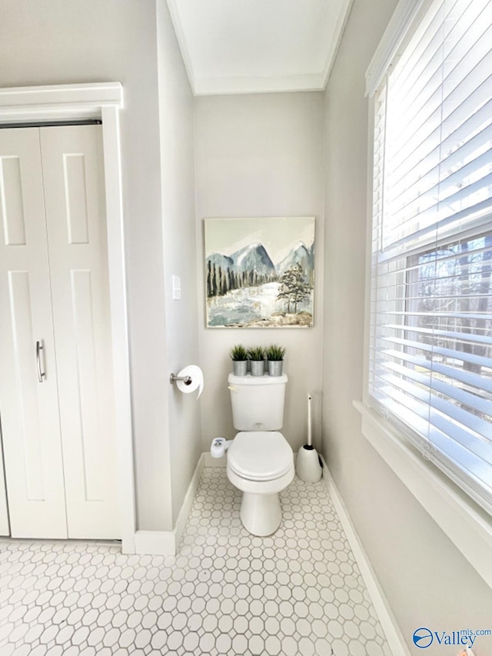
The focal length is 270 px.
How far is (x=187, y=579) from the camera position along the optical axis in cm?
120

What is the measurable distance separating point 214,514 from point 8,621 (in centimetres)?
91

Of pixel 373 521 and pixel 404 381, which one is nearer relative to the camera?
pixel 404 381

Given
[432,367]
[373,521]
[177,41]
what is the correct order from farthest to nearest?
[177,41]
[373,521]
[432,367]

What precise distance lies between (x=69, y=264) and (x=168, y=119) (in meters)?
0.84

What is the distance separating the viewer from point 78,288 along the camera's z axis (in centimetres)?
128

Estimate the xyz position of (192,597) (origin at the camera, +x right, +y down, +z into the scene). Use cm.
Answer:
(-22, 112, 113)

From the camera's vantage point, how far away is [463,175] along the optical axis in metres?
0.65

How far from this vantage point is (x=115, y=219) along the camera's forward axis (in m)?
1.20

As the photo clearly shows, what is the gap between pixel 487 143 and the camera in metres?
0.59

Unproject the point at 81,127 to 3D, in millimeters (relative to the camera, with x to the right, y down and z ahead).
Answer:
(-741, -906, 1227)

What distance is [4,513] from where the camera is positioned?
140 centimetres

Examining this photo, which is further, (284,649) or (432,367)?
(284,649)

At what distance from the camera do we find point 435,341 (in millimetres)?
785

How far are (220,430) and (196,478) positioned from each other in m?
0.35

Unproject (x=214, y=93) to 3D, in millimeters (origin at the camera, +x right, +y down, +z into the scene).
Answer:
(-208, -1563, 1812)

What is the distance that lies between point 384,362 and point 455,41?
0.92m

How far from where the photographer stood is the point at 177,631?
1.01 m

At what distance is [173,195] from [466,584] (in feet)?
5.67

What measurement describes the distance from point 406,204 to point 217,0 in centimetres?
145

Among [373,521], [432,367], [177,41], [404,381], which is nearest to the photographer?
[432,367]

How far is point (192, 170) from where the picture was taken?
1.81 metres
